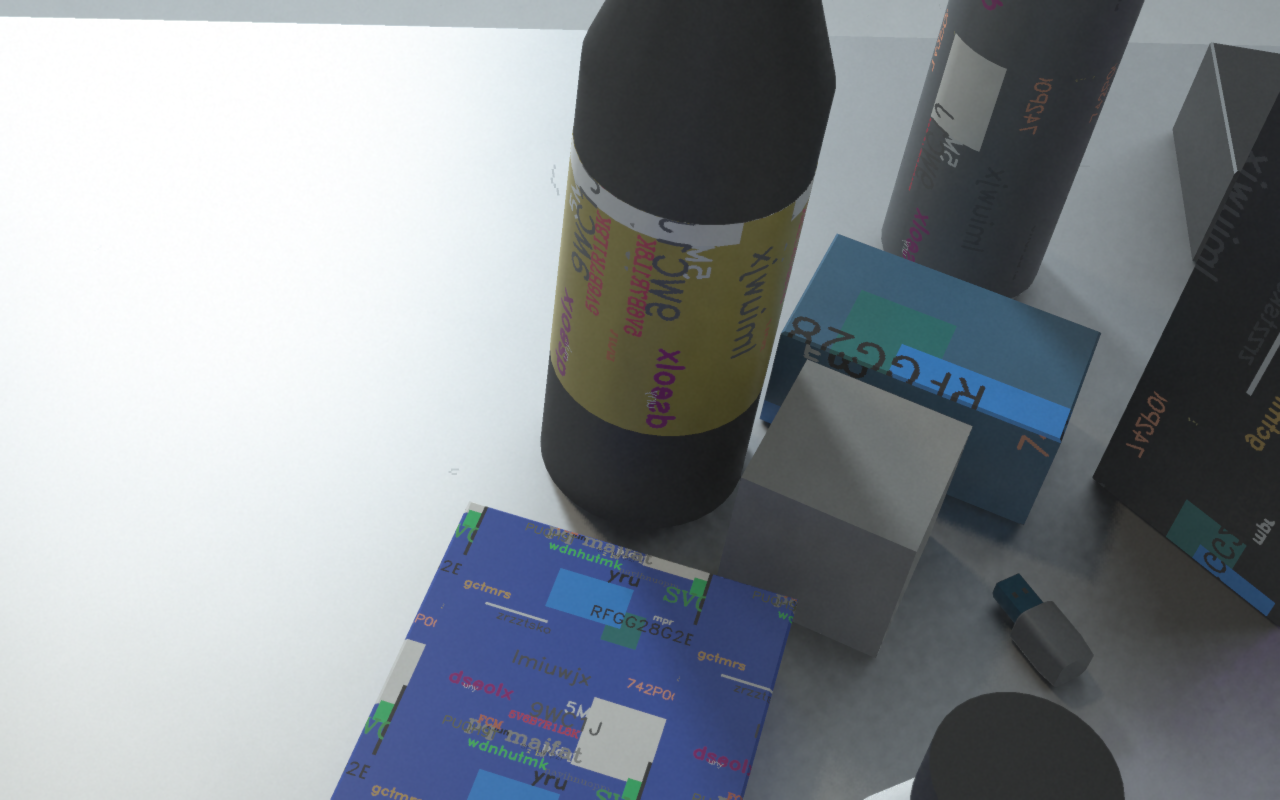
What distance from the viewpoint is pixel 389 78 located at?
0.60 metres

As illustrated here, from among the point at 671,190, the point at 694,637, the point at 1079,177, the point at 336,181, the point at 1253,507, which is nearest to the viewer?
the point at 671,190

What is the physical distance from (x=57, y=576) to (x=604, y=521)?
147mm

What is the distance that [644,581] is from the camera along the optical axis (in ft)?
1.39

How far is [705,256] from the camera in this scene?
15.82 inches

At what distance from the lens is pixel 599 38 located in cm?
38.5

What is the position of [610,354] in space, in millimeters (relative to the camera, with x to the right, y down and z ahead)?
(-7, -12, 433)

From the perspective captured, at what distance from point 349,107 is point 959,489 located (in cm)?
24.8

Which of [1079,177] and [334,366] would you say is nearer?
[334,366]

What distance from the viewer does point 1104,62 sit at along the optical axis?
484 millimetres

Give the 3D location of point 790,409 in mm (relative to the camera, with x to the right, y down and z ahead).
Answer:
(40, 3, 450)

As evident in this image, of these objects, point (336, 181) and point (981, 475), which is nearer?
point (981, 475)

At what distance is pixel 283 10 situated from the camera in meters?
2.16

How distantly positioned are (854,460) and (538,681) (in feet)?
0.34

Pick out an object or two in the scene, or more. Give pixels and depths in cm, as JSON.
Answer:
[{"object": "cube", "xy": [842, 503], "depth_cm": 43.1}, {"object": "box", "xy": [944, 363], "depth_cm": 48.2}]

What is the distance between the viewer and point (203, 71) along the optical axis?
0.59 metres

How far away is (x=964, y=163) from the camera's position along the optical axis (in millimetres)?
511

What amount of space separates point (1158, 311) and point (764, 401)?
0.492ft
